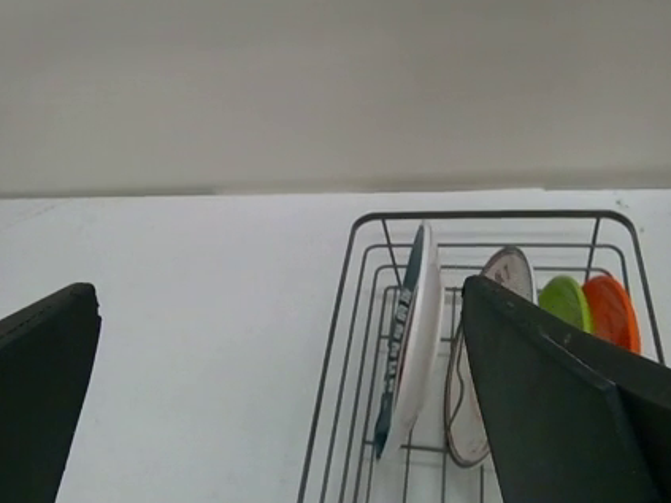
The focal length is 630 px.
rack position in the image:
column 338, row 381
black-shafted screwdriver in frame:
no
